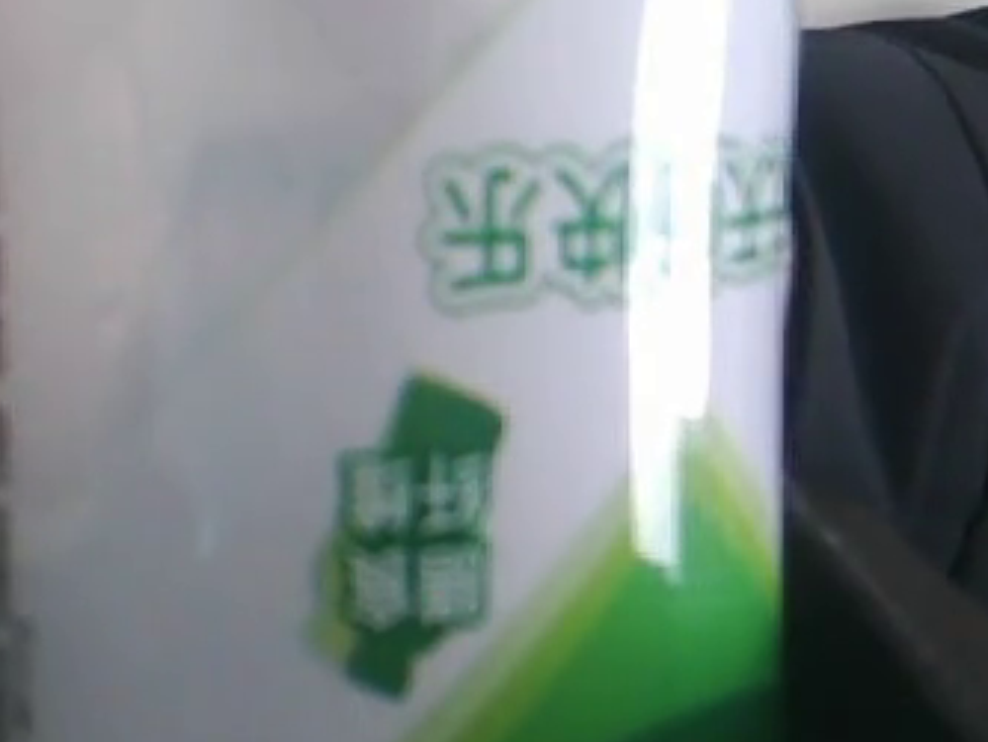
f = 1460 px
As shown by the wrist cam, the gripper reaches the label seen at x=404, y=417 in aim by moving up.
